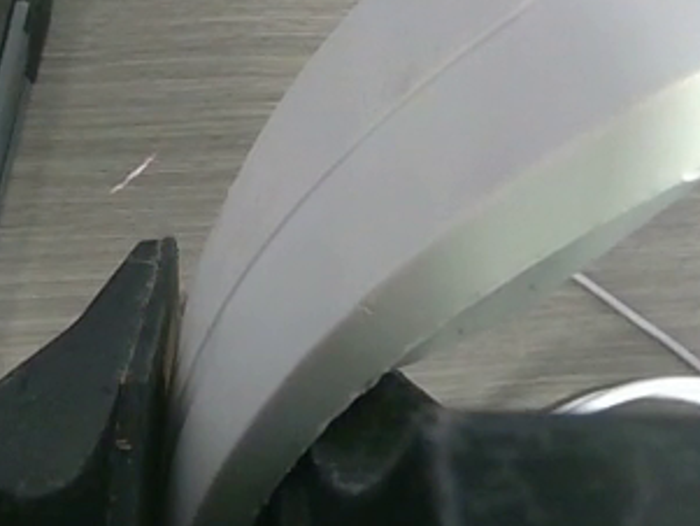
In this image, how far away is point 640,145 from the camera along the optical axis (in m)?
0.066

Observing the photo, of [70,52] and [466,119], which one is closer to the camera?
[466,119]

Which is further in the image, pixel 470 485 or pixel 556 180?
pixel 556 180

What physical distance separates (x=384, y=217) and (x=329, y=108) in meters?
0.016

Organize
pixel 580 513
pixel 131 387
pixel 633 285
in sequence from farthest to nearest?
pixel 633 285
pixel 131 387
pixel 580 513

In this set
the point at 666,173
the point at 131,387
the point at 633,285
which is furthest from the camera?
the point at 633,285

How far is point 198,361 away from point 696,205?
41.0 centimetres

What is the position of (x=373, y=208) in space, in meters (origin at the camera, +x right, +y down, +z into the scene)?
(0.002, -0.004, 0.075)

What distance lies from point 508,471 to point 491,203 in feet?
0.115

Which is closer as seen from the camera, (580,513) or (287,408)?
(580,513)

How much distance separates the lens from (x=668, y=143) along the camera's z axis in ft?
0.215

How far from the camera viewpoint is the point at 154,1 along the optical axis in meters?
0.426

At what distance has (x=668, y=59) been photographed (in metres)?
0.065

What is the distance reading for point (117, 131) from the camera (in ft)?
1.386

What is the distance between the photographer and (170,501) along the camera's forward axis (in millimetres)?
92

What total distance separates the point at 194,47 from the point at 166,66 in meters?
0.015

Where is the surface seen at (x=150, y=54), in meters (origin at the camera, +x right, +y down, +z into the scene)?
(-0.087, -0.090, 0.425)

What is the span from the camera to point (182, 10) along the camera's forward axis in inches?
16.83

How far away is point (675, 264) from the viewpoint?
0.460 metres

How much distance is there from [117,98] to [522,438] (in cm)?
40.8

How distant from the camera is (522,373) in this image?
449mm

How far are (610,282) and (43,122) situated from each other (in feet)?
0.838

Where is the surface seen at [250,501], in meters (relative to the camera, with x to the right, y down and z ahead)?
(-0.009, 0.020, 0.085)
